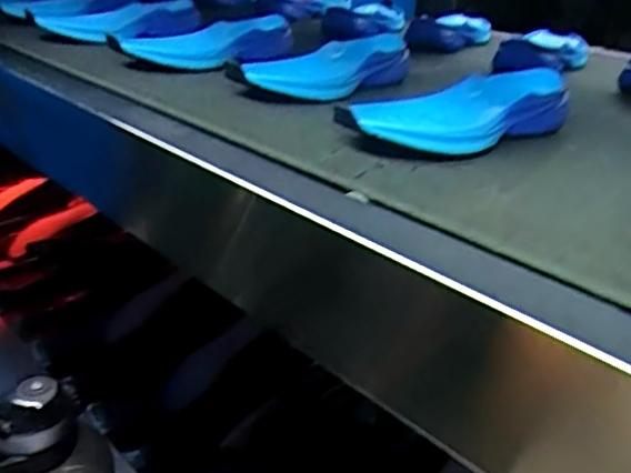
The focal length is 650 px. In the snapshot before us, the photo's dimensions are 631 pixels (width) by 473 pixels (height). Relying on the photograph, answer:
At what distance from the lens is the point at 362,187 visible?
438 millimetres

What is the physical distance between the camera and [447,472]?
74.3 cm

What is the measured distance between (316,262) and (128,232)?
0.51m

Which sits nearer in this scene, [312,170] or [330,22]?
[312,170]

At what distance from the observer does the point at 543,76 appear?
602 millimetres

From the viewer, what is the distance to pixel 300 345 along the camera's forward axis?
2.920 feet

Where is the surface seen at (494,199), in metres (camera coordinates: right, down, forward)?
(0.118, -0.025, 0.432)

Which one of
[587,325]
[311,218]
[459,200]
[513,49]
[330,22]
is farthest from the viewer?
[330,22]

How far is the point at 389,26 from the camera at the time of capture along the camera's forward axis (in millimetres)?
1177

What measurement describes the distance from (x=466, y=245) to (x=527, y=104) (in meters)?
0.23

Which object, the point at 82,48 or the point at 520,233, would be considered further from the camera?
the point at 82,48

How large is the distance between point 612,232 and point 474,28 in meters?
0.75

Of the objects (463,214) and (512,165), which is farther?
(512,165)

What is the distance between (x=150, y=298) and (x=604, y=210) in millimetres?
847

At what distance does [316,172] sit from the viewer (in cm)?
45.7

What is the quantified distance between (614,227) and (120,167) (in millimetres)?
615

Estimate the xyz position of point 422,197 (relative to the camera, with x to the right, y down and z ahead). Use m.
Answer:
(0.070, -0.026, 0.428)

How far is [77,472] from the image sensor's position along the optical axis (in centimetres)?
60.3

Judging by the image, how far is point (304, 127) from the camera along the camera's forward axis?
22.54 inches

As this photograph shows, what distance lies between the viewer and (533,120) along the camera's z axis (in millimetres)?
550

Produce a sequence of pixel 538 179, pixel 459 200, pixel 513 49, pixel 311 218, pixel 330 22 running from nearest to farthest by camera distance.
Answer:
pixel 311 218, pixel 459 200, pixel 538 179, pixel 513 49, pixel 330 22

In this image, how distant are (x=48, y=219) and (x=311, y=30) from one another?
0.67 meters

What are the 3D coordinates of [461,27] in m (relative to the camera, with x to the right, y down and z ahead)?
(0.226, -0.324, 1.013)
